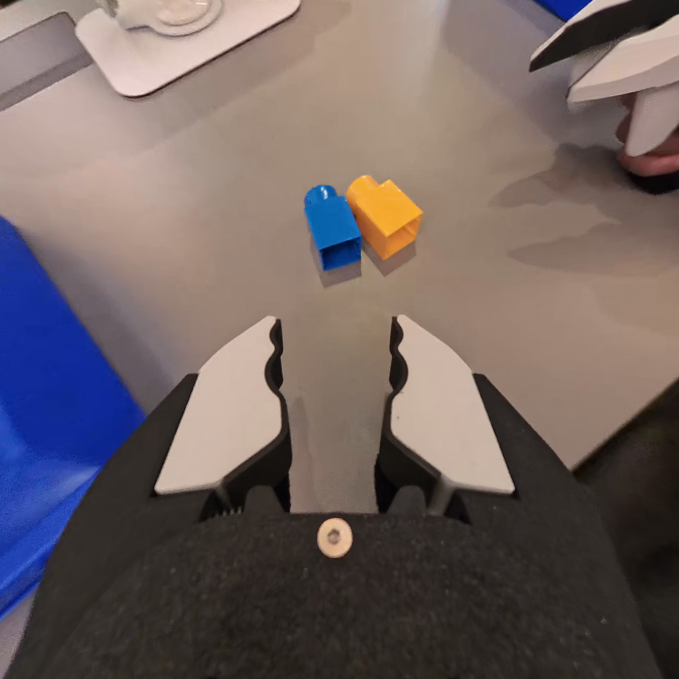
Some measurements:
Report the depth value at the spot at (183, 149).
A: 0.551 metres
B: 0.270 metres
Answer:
B
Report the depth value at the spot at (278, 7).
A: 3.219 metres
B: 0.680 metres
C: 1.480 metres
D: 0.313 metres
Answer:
D
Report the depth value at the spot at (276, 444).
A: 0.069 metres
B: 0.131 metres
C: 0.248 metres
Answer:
A
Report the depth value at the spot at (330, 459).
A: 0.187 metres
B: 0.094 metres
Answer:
A
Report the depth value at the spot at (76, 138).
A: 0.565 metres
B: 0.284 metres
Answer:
B
